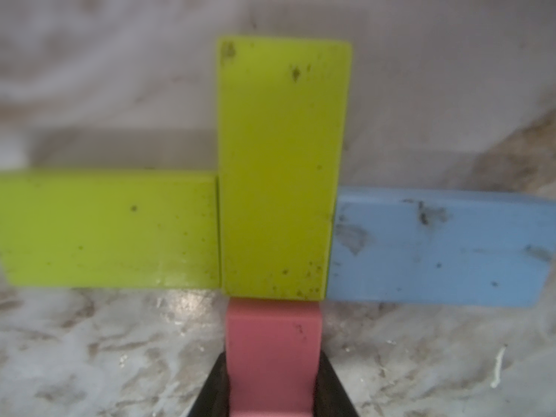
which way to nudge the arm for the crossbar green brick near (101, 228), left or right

left

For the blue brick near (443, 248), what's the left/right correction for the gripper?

4.5cm right

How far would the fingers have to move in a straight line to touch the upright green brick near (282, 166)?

7.2cm

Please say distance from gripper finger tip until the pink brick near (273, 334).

3.0cm

